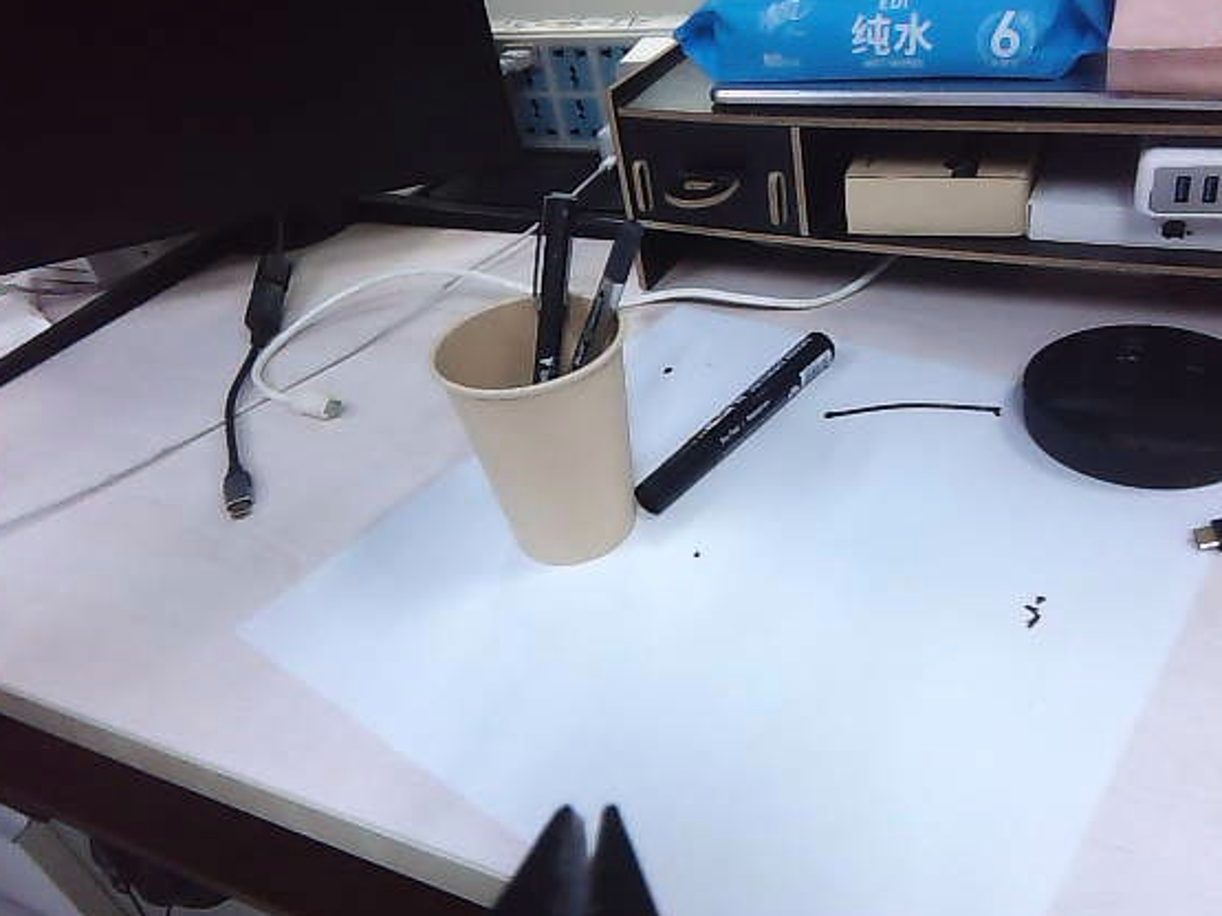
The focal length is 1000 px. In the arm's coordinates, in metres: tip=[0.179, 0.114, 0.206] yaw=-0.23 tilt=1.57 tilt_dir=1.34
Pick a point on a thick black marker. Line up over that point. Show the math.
Thick black marker: at (734, 423)
Spot straight below the gripper: below the image
Offset right in the image ≈ 0.003 m
Offset up in the image ≈ 0.328 m
Image right, in the arm's axes = (cos(yaw), sin(yaw)) = (cos(-0.23), sin(-0.23)) = (0.974, -0.228)
Image up, in the arm's axes = (-sin(yaw), cos(yaw)) = (0.228, 0.974)
Move = offset right × image right + offset up × image up = 0.003 × (0.974, -0.228) + 0.328 × (0.228, 0.974) = (0.078, 0.319) m
New position = tip + move = (0.179, 0.114) + (0.078, 0.319) = (0.257, 0.433) m
Distance to move = √(0.078² + 0.319²) = 0.328 m
Lined up to begin with (within 0.02 m)? 0.328 ≥ 0.02, so no
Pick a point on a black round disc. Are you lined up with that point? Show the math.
Black round disc: at (1148, 401)
Spot straight below the gripper: below the image
Offset right in the image ≈ 0.184 m
Offset up in the image ≈ 0.321 m
Image right, in the arm's axes = (cos(yaw), sin(yaw)) = (cos(-0.23), sin(-0.23)) = (0.974, -0.228)
Image up, in the arm's axes = (-sin(yaw), cos(yaw)) = (0.228, 0.974)
Move = offset right × image right + offset up × image up = 0.184 × (0.974, -0.228) + 0.321 × (0.228, 0.974) = (0.252, 0.271) m
New position = tip + move = (0.179, 0.114) + (0.252, 0.271) = (0.431, 0.385) m
Distance to move = √(0.252² + 0.271²) = 0.370 m
Lined up (within 0.02 m)? 0.370 ≥ 0.02, so no
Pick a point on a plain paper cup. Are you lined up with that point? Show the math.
Plain paper cup: at (547, 448)
Spot straight below the gripper: below the image
Offset right in the image ≈ -0.062 m
Offset up in the image ≈ 0.248 m
Image right, in the arm's axes = (cos(yaw), sin(yaw)) = (cos(-0.23), sin(-0.23)) = (0.974, -0.228)
Image up, in the arm's axes = (-sin(yaw), cos(yaw)) = (0.228, 0.974)
Move = offset right × image right + offset up × image up = -0.062 × (0.974, -0.228) + 0.248 × (0.228, 0.974) = (-0.004, 0.256) m
New position = tip + move = (0.179, 0.114) + (-0.004, 0.256) = (0.175, 0.370) m
Distance to move = √((-0.004)² + 0.256²) = 0.256 m
Lined up (within 0.02 m)? 0.256 ≥ 0.02, so no
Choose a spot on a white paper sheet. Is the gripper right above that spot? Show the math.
White paper sheet: at (809, 655)
Spot straight below the gripper: below the image
Offset right in the image ≈ 0.026 m
Offset up in the image ≈ 0.198 m
Image right, in the arm's axes = (cos(yaw), sin(yaw)) = (cos(-0.23), sin(-0.23)) = (0.974, -0.228)
Image up, in the arm's axes = (-sin(yaw), cos(yaw)) = (0.228, 0.974)
Move = offset right × image right + offset up × image up = 0.026 × (0.974, -0.228) + 0.198 × (0.228, 0.974) = (0.070, 0.187) m
New position = tip + move = (0.179, 0.114) + (0.070, 0.187) = (0.249, 0.301) m
Distance to move = √(0.070² + 0.187²) = 0.200 m
Lined up (within 0.02 m)? 0.200 ≥ 0.02, so no
